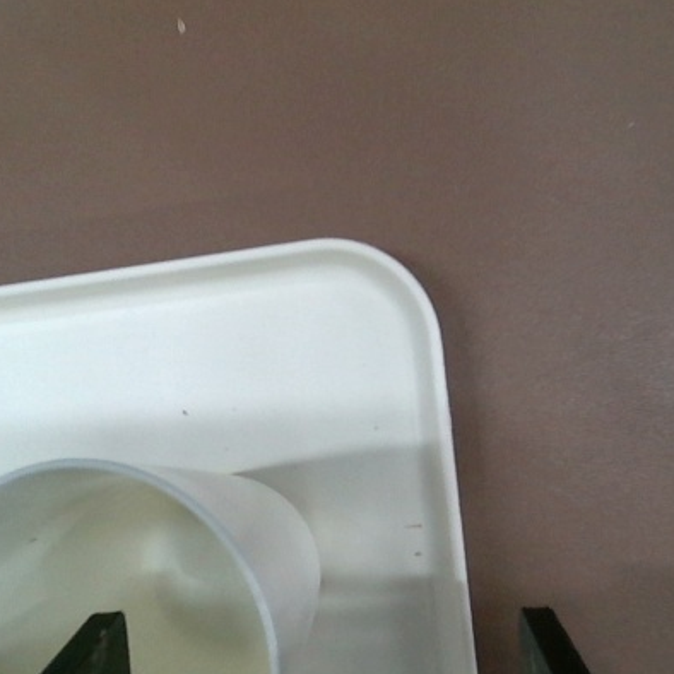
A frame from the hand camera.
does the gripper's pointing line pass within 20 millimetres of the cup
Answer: no
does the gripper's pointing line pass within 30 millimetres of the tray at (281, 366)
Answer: no
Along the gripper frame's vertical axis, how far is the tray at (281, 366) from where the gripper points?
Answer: up 59 millimetres
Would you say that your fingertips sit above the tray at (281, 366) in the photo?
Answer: no
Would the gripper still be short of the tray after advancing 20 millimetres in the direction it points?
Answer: yes
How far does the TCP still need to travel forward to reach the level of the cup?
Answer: ~40 millimetres
